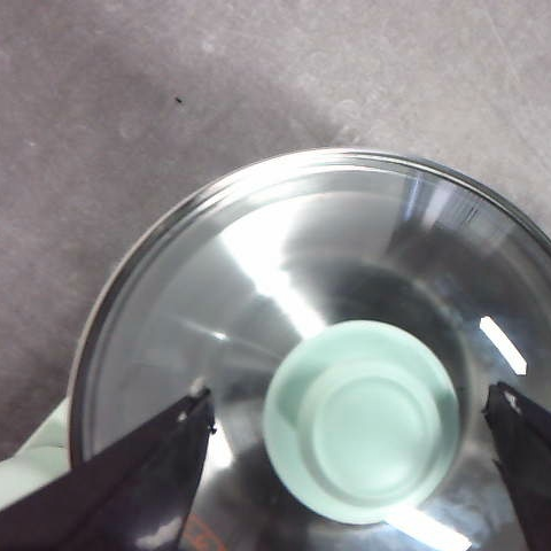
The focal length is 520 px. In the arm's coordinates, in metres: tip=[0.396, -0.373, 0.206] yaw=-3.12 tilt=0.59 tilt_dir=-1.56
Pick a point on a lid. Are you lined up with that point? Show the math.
Lid: at (385, 366)
Going straight down, the gripper lands at: (356, 401)
Error right in the picture ~ 0.006 m
Error up in the picture ~ 0.007 m
Picture right, in the arm's axes = (cos(yaw), sin(yaw)) = (cos(-3.12), sin(-3.12)) = (-1.000, -0.022)
Picture up, in the arm's axes = (-sin(yaw), cos(yaw)) = (0.022, -1.000)
Move = error right * picture right + error up * picture up = 0.006 * (-1.000, -0.022) + 0.007 * (0.022, -1.000) = (-0.006, -0.007) m
Target = tip + move = (0.396, -0.373) + (-0.006, -0.007) = (0.390, -0.380) m
Distance to move = sqrt((-0.006)**2 + (-0.007)**2) = 0.009 m
Lined up (within 0.02 m)? 0.009 < 0.02, so yes
